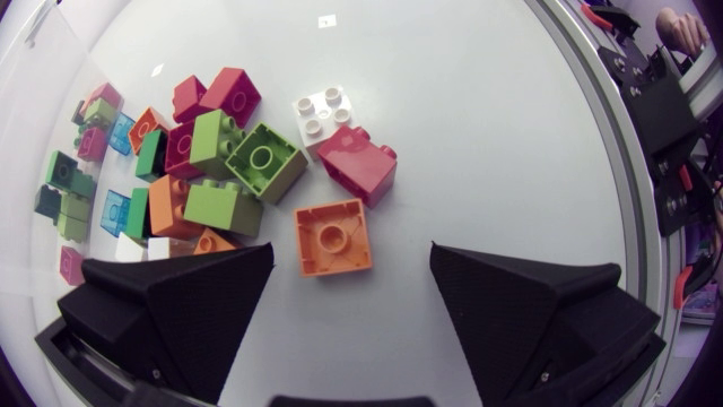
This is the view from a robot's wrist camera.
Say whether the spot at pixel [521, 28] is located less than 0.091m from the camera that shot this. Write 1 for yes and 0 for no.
0
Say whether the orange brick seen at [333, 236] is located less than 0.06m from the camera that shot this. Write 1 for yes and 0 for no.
0
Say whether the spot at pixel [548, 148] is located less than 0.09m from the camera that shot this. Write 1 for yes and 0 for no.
0
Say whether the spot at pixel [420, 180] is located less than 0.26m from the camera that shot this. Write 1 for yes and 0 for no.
1
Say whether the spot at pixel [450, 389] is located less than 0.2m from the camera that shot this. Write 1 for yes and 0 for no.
1
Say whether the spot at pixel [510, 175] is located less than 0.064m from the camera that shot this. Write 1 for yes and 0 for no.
0
